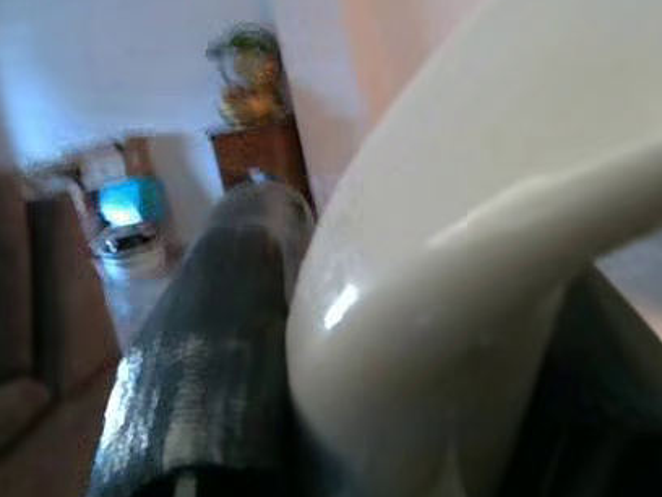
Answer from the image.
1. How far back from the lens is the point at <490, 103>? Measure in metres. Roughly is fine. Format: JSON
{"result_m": 0.07}
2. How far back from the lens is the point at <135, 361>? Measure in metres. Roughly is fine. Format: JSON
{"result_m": 0.06}
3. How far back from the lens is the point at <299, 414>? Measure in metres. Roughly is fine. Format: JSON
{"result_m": 0.06}
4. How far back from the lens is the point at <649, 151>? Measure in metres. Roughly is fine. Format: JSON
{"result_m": 0.06}
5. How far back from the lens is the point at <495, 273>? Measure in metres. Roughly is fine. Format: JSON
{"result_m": 0.07}
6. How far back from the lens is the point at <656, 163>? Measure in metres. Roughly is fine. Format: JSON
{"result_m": 0.06}
